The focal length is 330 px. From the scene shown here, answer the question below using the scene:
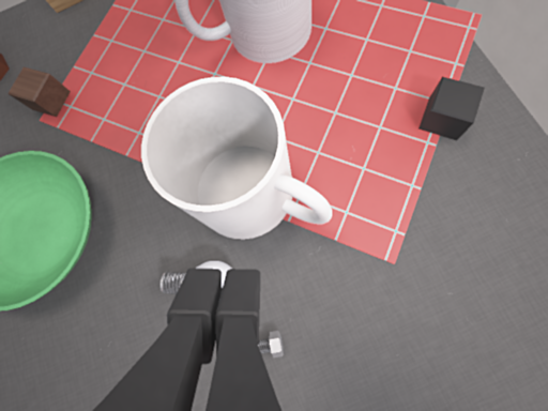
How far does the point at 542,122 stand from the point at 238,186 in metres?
0.70

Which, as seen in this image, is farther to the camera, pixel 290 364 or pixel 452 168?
pixel 452 168

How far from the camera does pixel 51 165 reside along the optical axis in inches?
11.35

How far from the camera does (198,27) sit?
28.1 cm

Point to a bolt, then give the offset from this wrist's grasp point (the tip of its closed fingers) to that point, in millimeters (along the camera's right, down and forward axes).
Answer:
(272,345), offset (13, 77, 145)

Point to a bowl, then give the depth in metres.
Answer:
(39, 225), 0.293 metres

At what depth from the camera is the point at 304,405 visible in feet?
0.78

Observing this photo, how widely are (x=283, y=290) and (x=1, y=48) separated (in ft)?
1.31

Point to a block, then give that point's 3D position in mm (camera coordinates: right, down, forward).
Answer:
[452, 108], at (135, -73, 247)

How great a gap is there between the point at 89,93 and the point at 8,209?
132 mm

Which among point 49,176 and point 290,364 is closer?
point 290,364

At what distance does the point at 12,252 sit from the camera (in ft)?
0.95

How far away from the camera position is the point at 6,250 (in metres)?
0.29

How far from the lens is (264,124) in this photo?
0.23 meters

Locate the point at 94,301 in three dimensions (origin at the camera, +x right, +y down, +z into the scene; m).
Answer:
(-0.150, 0.080, 0.274)

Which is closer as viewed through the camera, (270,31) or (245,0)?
(245,0)

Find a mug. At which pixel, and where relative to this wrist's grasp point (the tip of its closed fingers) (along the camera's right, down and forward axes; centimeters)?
(226, 160), offset (-2.8, -6.4, 19.7)

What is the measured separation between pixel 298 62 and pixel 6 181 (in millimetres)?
288

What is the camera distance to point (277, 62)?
0.31 m

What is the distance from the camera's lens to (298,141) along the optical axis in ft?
0.95

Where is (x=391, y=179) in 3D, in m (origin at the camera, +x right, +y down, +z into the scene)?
(0.097, -0.022, 0.271)
